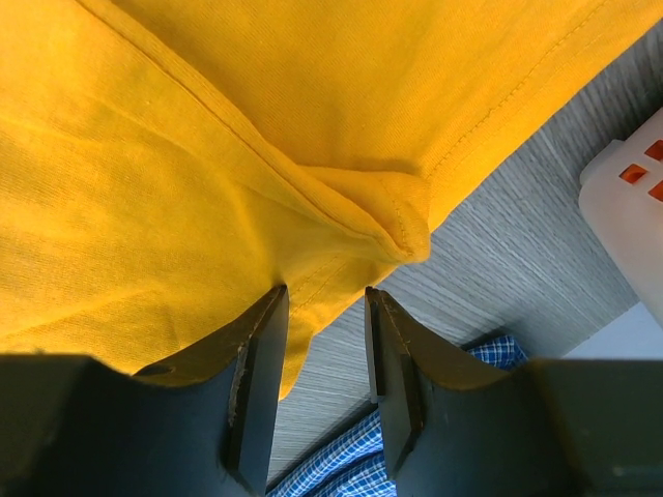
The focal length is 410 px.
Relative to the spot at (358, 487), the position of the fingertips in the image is higher.
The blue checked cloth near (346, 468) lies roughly 0.15 metres from the fingertips.
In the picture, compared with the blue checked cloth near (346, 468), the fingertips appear higher.
